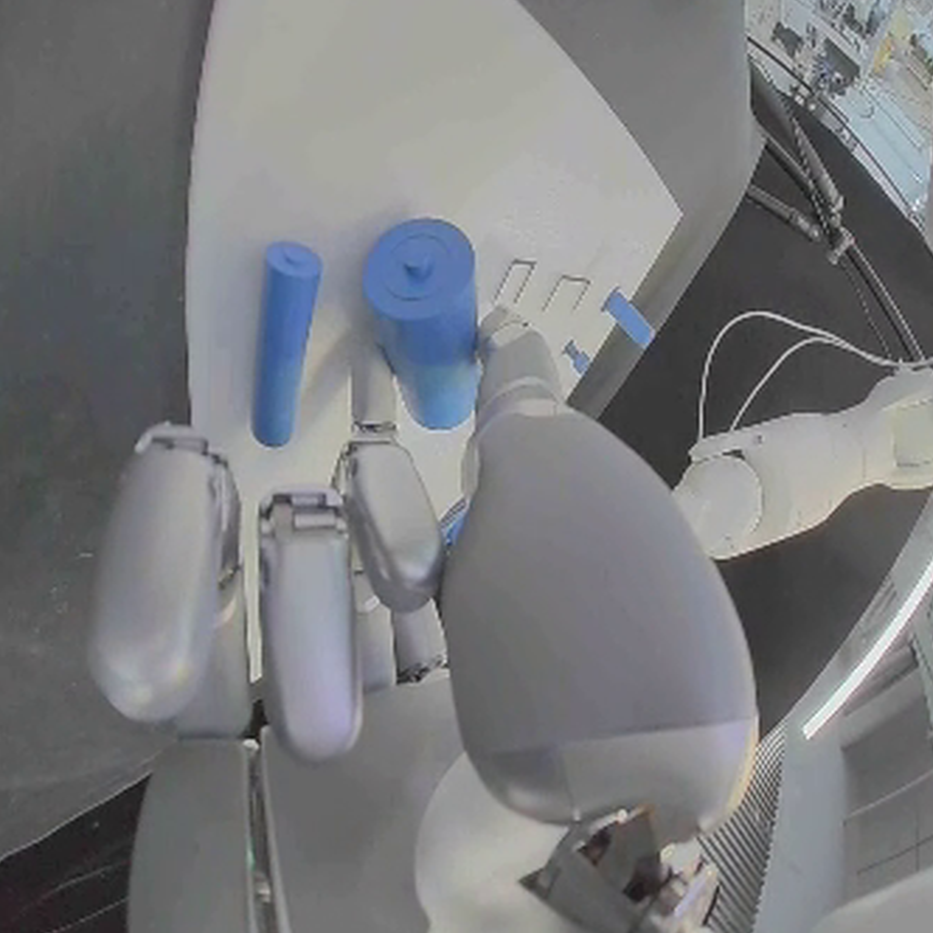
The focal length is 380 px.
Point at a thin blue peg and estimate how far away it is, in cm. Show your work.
Pixel: (288, 338)
Edges: (276, 446), (294, 245)
Apparent size = √((294 - 276)² + (446 - 245)²) = 202 px
Physical size ≈ 4.8 cm
Depth = focal length × physical size / apparent size = 380 × 4.8 / 202 = 9.0 cm
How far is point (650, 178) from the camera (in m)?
0.207
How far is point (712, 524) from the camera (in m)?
0.328
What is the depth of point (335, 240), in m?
0.095
